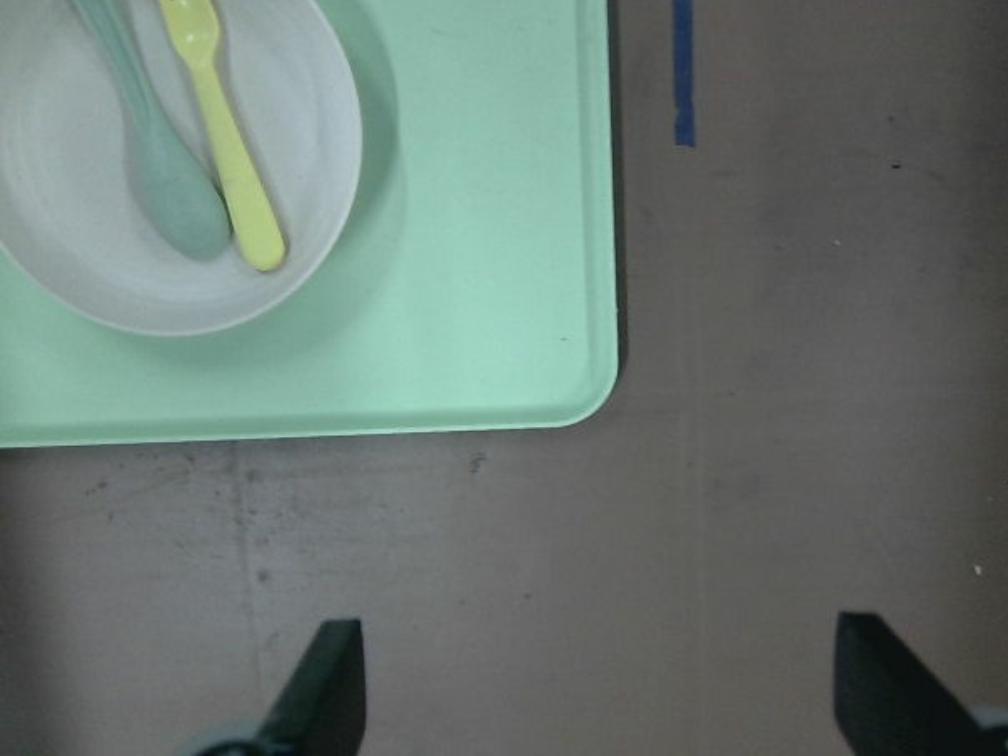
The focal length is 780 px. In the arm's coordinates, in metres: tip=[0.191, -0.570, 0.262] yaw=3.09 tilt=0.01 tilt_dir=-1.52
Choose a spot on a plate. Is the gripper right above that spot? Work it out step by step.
Plate: at (75, 229)
Going straight down, the gripper lands at: (564, 424)
Gap right in the picture ≈ -0.251 m
Gap up in the picture ≈ 0.106 m
Picture right, in the arm's axes = (cos(yaw), sin(yaw)) = (cos(3.09), sin(3.09)) = (-0.999, 0.052)
Picture up, in the arm's axes = (-sin(yaw), cos(yaw)) = (-0.052, -0.999)
Move = gap right * picture right + gap up * picture up = -0.251 * (-0.999, 0.052) + 0.106 * (-0.052, -0.999) = (0.245, -0.119) m
Goal = tip + move = (0.191, -0.570) + (0.245, -0.119) = (0.436, -0.689) m
Distance to move = sqrt(0.245^2 + (-0.119)^2) = 0.272 m
Lined up (within 0.02 m)? 0.272 >= 0.02, so no
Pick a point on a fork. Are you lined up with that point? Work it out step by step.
Fork: at (187, 5)
Going straight down, the gripper lands at: (564, 424)
Gap right in the picture ≈ -0.181 m
Gap up in the picture ≈ 0.213 m
Picture right, in the arm's axes = (cos(yaw), sin(yaw)) = (cos(3.09), sin(3.09)) = (-0.999, 0.052)
Picture up, in the arm's axes = (-sin(yaw), cos(yaw)) = (-0.052, -0.999)
Move = gap right * picture right + gap up * picture up = -0.181 * (-0.999, 0.052) + 0.213 * (-0.052, -0.999) = (0.170, -0.222) m
Goal = tip + move = (0.191, -0.570) + (0.170, -0.222) = (0.361, -0.792) m
Distance to move = sqrt(0.170^2 + (-0.222)^2) = 0.280 m
Lined up (within 0.02 m)? 0.280 >= 0.02, so no
